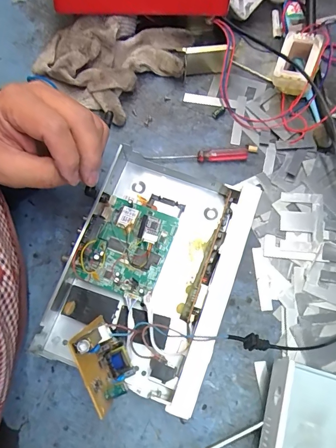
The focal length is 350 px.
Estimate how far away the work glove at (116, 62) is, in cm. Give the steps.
Opposite edges: (32, 69), (193, 38)
Actual size parallel to the image plane ≈ 19.4 cm
Apparent size = √((193 - 32)² + (69 - 38)²) = 164 px
Depth = focal length · actual size / apparent size = 350 · 19.4 / 164 = 41.4 cm
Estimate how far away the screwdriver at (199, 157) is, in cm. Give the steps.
Opposite edges: (145, 159), (257, 147)
Actual size parallel to the image plane ≈ 12.9 cm
Apparent size = √((257 - 145)² + (159 - 147)²) = 113 px
Depth = focal length · actual size / apparent size = 350 · 12.9 / 113 = 40.0 cm
